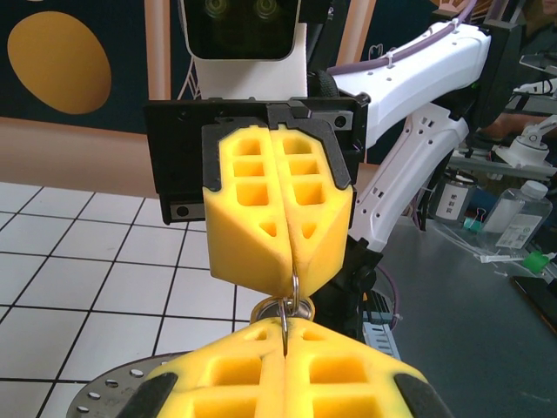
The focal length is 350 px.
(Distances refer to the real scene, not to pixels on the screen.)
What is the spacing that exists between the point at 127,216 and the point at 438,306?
589 mm

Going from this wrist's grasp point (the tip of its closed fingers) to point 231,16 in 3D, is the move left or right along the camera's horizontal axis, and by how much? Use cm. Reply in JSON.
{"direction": "left", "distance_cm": 1.9}

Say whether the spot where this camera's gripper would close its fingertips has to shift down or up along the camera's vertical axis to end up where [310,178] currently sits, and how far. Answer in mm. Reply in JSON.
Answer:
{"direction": "up", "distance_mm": 45}

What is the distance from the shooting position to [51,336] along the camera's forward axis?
436 millimetres

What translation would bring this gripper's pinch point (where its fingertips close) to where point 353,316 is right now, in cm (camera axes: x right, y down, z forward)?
(11.1, 12.0, 40.9)

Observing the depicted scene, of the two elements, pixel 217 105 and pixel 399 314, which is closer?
pixel 217 105

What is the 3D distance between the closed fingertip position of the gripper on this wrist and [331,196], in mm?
46

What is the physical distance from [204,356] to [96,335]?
0.457 meters

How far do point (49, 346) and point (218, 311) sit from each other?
0.215m

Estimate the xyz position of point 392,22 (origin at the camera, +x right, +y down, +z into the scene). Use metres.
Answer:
(0.209, -0.342, 0.620)

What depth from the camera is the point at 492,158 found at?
3.305 ft

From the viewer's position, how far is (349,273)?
1.476 feet

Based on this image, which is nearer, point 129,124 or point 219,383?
point 219,383

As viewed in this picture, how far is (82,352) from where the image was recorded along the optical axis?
42.5 centimetres

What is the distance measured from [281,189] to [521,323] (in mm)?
668

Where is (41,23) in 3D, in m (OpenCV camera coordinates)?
(-0.411, -0.326, 0.595)

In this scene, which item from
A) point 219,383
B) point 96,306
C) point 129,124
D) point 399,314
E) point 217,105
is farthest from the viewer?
point 129,124

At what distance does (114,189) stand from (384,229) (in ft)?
1.972

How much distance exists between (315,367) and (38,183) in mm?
869

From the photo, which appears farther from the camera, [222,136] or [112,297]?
[112,297]

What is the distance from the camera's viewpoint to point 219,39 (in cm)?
13.8

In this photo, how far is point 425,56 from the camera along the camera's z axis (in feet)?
1.081

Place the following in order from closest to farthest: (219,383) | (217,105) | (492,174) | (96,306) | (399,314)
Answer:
(219,383)
(217,105)
(96,306)
(399,314)
(492,174)

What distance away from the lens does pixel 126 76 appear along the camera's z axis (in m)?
0.649

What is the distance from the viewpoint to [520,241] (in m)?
0.738

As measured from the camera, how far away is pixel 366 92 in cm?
30.4

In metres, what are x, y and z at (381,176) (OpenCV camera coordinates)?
(0.136, -0.045, 0.445)
